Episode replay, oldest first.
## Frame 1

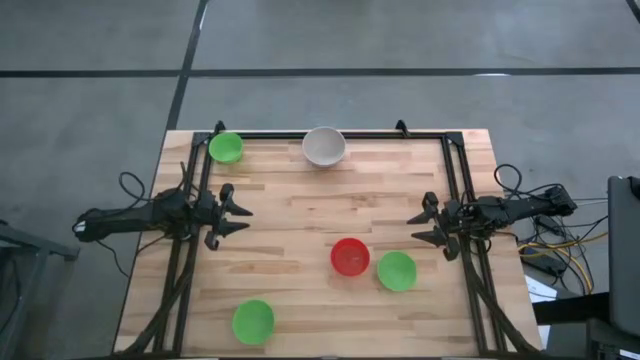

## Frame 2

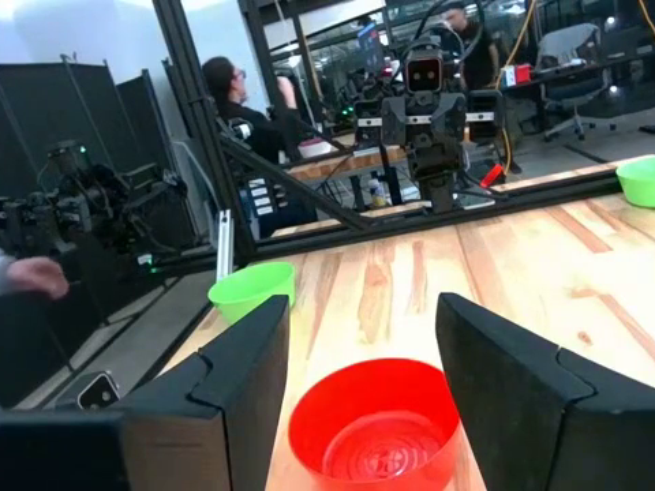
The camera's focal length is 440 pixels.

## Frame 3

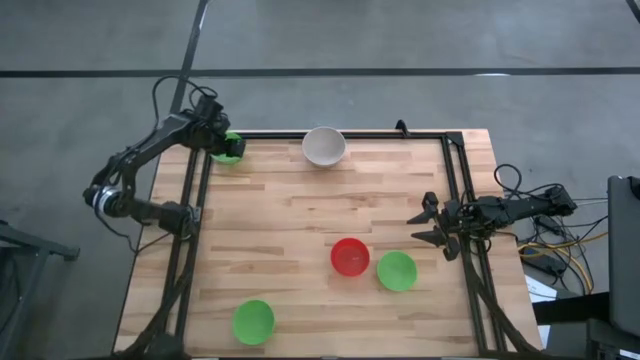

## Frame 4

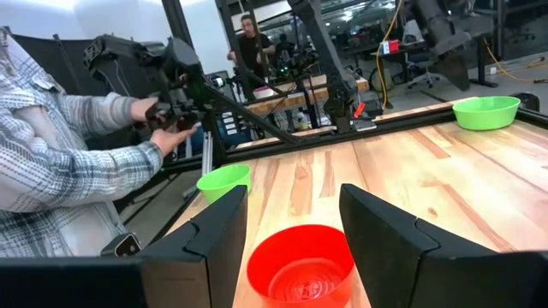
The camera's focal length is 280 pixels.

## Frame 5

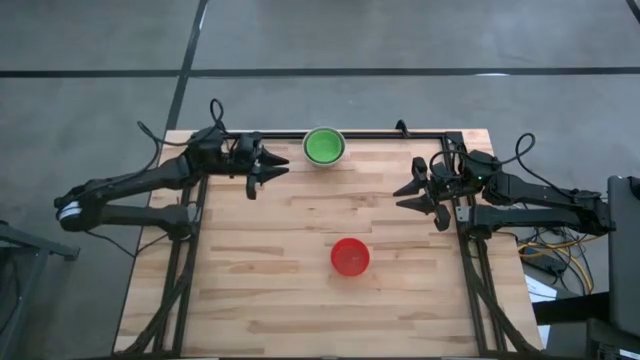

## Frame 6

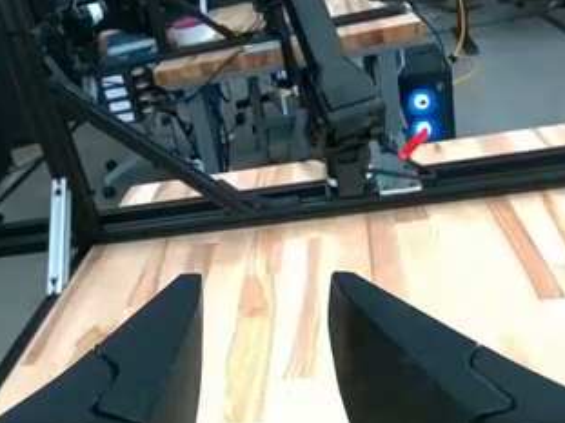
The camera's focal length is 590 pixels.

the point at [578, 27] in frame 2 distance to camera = 4.34 m
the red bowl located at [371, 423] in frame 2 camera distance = 0.35 m
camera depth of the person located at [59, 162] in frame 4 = 0.40 m
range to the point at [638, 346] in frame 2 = 0.36 m
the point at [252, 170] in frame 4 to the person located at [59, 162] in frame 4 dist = 0.42 m
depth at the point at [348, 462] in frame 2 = 0.32 m
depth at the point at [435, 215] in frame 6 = 0.73 m
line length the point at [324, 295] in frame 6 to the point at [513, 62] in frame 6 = 3.95 m
